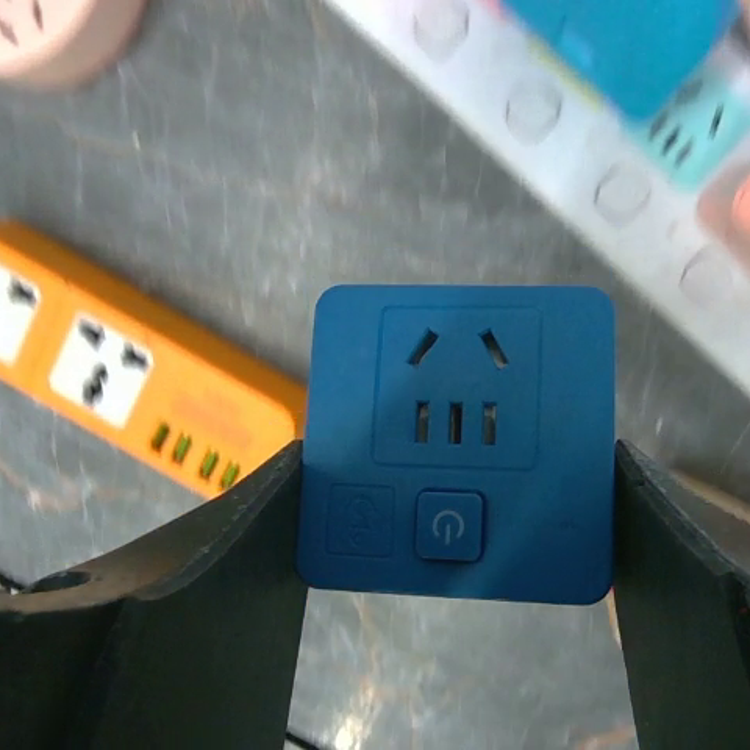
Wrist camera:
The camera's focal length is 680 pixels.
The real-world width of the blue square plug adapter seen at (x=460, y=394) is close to 5.7 centimetres.
